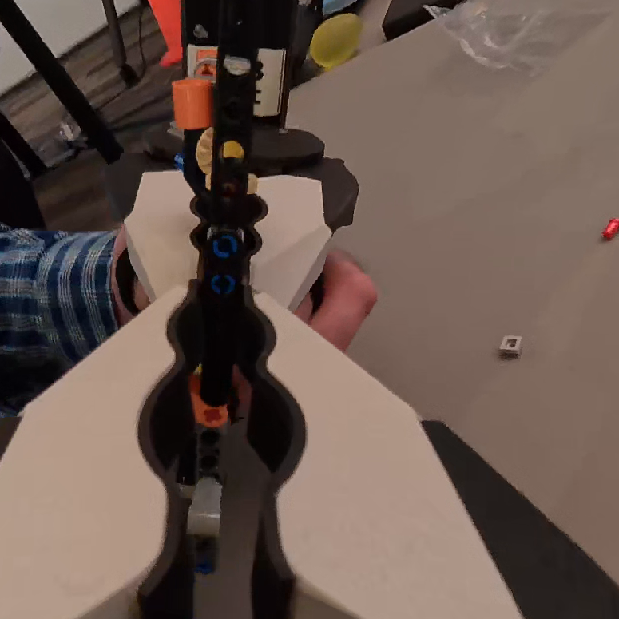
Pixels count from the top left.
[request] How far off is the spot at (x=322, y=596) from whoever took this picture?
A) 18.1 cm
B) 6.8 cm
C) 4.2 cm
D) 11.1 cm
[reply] B
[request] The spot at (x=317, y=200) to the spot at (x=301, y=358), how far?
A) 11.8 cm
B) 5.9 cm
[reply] A
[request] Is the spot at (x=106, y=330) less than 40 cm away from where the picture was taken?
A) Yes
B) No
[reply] A
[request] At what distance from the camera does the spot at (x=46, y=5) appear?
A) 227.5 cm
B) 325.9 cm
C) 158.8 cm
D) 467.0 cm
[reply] D
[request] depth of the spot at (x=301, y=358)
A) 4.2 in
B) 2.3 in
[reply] A
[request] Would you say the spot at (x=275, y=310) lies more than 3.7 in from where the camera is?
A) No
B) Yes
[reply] B
